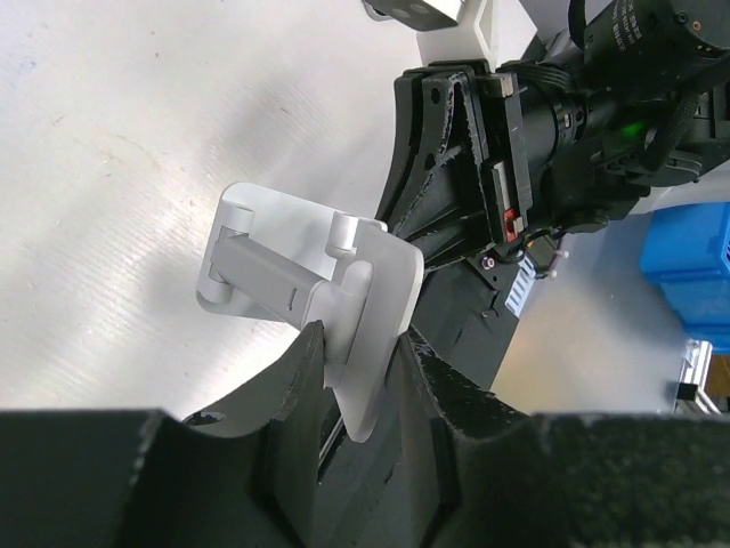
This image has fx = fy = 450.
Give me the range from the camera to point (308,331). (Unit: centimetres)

13.3

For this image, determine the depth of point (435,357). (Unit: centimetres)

11.0

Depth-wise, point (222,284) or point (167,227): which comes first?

point (222,284)

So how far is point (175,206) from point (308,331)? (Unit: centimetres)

23.8

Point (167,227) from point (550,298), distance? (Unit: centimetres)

44.6

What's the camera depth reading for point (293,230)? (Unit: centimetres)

22.9

